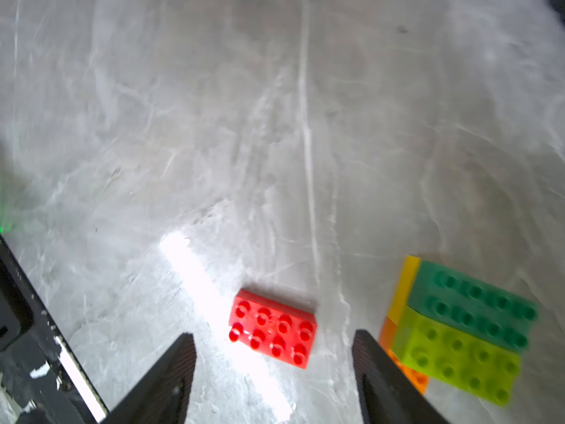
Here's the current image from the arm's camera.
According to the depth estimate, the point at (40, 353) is 191 mm from the camera.
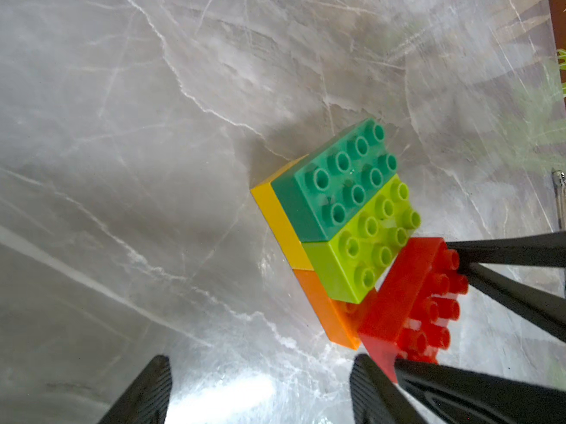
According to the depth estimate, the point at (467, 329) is 267 mm from the camera.
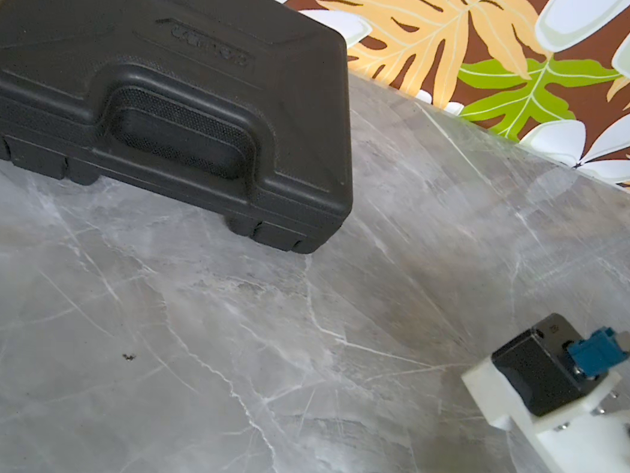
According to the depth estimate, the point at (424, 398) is 303 mm from the camera.
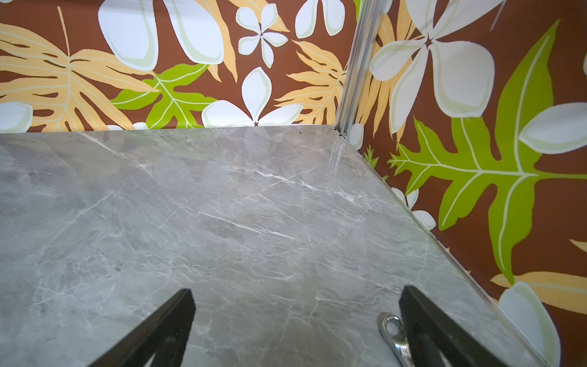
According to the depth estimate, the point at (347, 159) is 394 mm from the camera.
